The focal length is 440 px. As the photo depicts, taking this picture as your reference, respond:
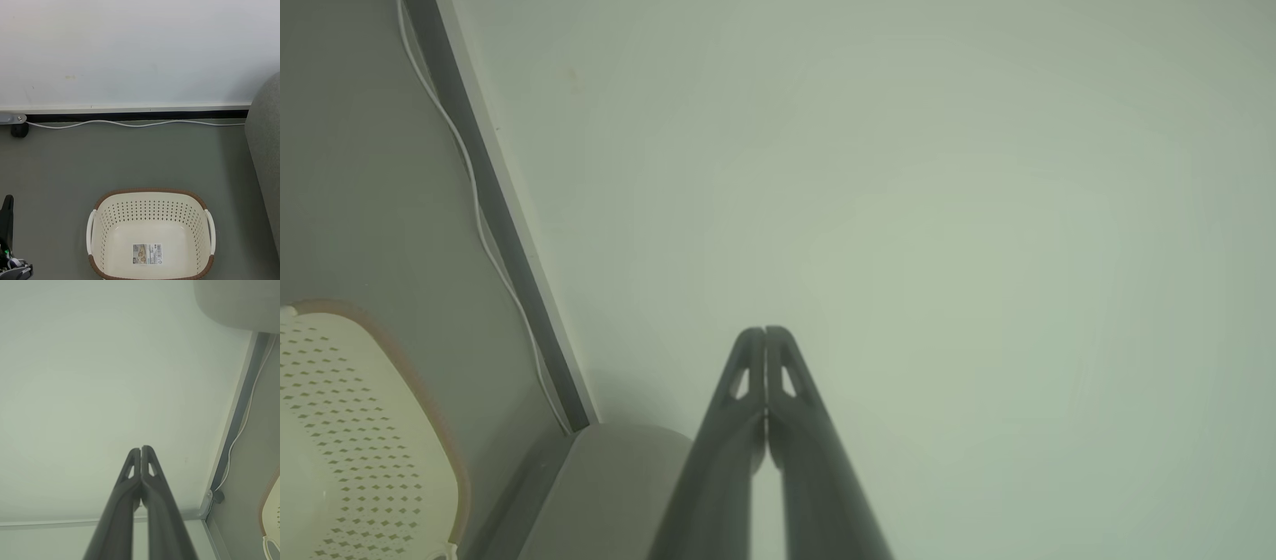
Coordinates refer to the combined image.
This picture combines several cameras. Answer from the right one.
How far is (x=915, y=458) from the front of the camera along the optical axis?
0.94m

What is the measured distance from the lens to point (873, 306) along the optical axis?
2.575ft

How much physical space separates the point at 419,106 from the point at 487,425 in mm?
492

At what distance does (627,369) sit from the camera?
882 mm

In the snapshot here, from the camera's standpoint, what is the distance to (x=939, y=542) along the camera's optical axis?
105.7cm

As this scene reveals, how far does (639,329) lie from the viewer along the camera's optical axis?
2.737 feet

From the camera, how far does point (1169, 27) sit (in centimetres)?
57.4

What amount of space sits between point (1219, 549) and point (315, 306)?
1717 millimetres

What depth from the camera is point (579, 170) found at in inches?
27.68

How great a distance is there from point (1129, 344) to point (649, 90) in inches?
36.46

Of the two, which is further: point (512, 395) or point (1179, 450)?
point (1179, 450)

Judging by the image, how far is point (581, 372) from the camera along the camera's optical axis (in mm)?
890

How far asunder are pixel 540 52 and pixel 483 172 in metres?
0.21

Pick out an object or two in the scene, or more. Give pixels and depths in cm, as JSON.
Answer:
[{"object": "basket", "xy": [330, 433], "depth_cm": 40.4}]

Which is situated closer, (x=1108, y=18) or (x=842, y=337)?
(x=1108, y=18)

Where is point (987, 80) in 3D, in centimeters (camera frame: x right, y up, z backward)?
(29.0, 27.7, -61.7)

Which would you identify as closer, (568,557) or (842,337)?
(568,557)

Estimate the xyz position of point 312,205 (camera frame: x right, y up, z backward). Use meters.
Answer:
(-0.505, 0.081, -0.448)
